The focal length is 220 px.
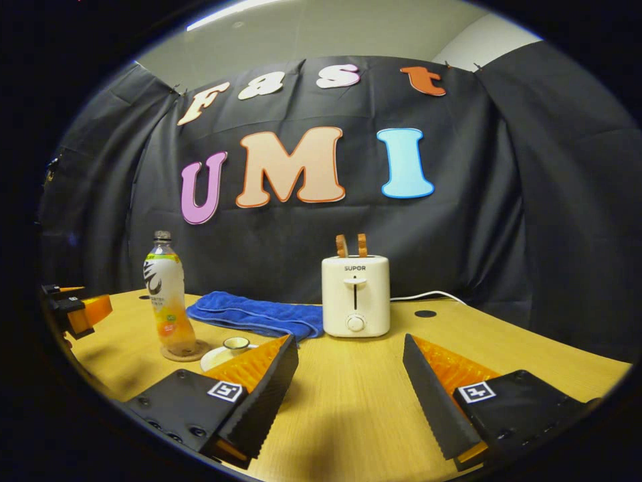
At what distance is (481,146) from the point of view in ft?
1.877

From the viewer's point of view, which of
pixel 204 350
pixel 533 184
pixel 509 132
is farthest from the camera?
pixel 509 132

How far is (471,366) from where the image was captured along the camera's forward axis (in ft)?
0.255

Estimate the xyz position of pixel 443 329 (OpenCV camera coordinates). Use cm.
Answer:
(25.6, 21.8, 37.2)

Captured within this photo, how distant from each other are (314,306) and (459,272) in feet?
1.613

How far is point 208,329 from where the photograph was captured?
40.7cm

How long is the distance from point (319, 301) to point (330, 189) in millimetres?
464

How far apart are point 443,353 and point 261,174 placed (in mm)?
821

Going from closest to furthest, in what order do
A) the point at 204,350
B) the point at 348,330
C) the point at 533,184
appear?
the point at 204,350
the point at 348,330
the point at 533,184

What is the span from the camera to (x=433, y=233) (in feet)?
2.075

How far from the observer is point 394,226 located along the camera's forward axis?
0.695 m

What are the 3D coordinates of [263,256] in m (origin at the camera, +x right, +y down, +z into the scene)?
(-0.222, 0.066, 0.798)

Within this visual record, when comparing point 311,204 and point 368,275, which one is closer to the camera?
point 368,275

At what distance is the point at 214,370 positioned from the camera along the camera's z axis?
88mm

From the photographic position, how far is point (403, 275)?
2.167 ft

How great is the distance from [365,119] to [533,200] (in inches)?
28.93

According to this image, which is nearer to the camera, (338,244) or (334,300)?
(334,300)

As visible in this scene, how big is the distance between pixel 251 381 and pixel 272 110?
1046mm

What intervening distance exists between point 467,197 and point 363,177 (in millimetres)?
380

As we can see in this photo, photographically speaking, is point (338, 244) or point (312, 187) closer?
point (338, 244)

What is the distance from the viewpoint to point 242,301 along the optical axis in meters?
0.558

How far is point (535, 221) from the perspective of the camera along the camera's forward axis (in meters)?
0.452

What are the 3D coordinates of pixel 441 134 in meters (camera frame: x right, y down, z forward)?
(0.457, -0.494, 0.662)
